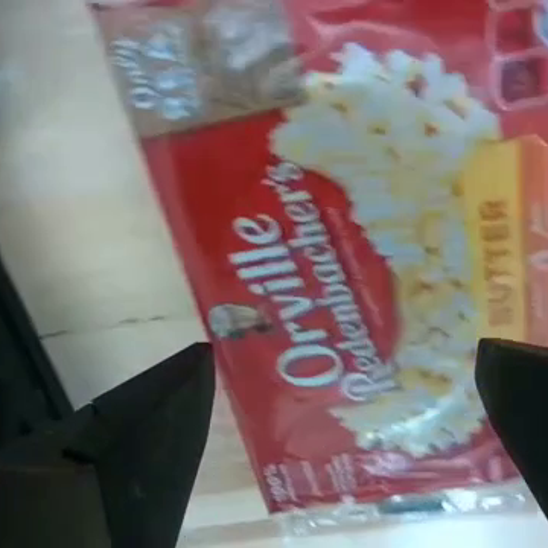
### Hauling the brown label at (204,60) over to the packet at (356,124), which side of the brown label at (204,60) is the trailing side, left or right?
Left

### Which direction word would guide someone correctly about where the packet at (356,124) is relative to the brown label at (204,60), left or right?
Right

